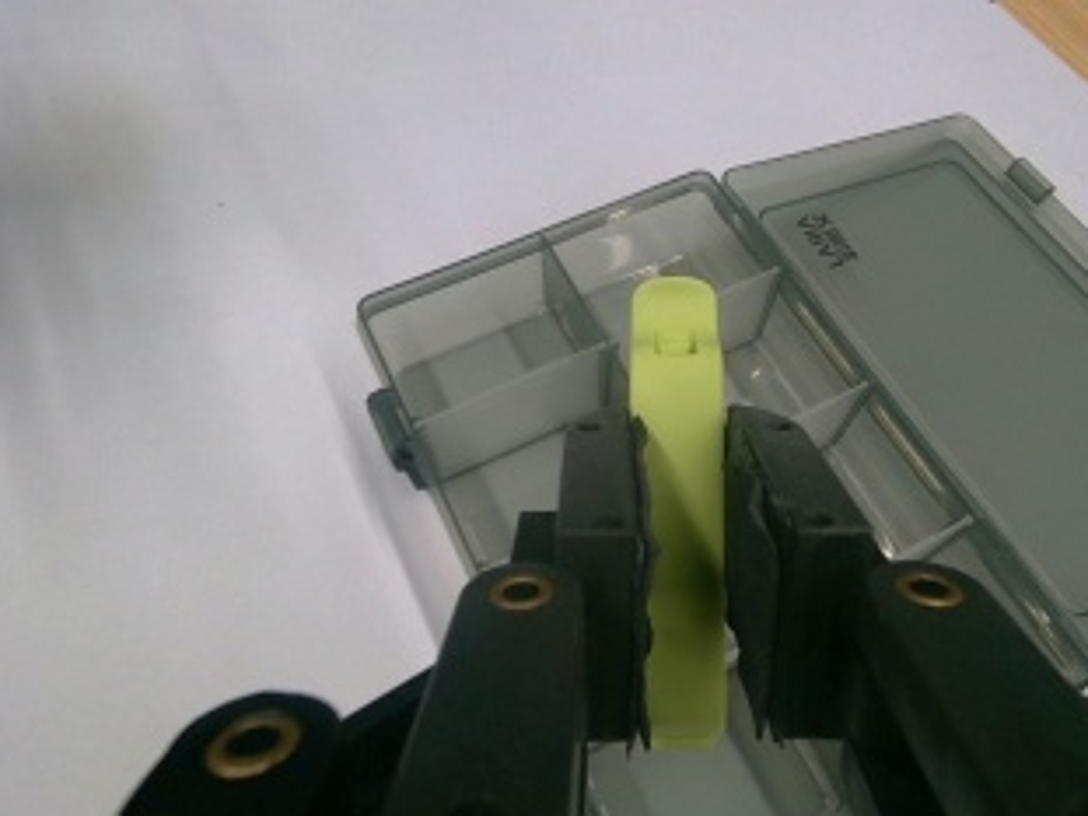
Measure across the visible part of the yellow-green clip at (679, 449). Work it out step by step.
True size ~ 5.7 cm
Edge pixels: (671, 277), (695, 746)
Size in pixels = sqrt((695 - 671)**2 + (746 - 277)**2) = 470 px
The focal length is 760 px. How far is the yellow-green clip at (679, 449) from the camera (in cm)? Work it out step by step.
Depth = focal length * true size / size in pixels = 760 * 5.7 / 470 = 9.2 cm
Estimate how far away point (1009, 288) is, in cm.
29.2
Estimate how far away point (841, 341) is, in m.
0.24
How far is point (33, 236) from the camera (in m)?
0.29
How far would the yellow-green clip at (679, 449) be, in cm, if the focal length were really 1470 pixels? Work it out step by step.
Depth = focal length * true size / size in pixels = 1470 * 5.7 / 470 = 17.8 cm
